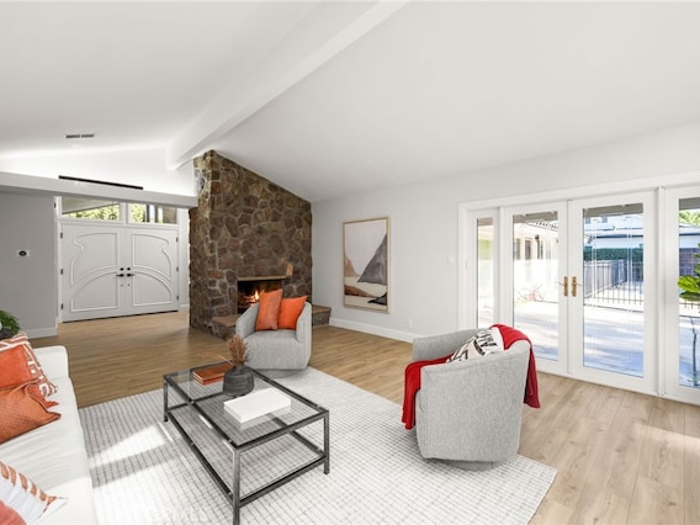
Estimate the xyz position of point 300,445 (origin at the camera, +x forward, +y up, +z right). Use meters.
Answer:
(2.28, -1.23, -0.34)

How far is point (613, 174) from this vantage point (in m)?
3.28

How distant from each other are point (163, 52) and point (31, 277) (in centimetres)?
470

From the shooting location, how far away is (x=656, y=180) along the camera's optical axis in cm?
305

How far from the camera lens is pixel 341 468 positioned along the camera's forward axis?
2.05m

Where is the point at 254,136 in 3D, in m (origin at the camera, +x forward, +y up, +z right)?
(4.78, 1.78, -1.35)

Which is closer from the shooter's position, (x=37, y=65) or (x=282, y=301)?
(x=37, y=65)

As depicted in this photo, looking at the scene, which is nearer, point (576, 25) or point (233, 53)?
point (576, 25)

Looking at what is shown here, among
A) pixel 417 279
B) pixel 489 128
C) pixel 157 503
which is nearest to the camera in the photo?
pixel 157 503

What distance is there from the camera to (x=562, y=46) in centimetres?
241

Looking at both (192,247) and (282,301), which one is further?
(192,247)

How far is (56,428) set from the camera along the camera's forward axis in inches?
66.7

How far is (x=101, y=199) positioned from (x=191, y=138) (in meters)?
1.74

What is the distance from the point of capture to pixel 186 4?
6.94ft

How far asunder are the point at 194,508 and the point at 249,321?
85.2 inches

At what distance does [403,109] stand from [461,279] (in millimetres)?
2233

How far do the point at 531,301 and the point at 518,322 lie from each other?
1.01 feet

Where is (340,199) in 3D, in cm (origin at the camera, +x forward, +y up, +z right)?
(616, 115, -17)

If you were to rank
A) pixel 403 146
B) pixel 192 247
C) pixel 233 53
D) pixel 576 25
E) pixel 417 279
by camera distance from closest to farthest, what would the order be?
pixel 576 25
pixel 233 53
pixel 403 146
pixel 417 279
pixel 192 247

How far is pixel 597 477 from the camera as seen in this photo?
1991 millimetres

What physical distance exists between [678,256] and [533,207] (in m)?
1.34

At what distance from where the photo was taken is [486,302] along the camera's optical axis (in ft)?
14.4

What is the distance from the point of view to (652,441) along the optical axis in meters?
2.37
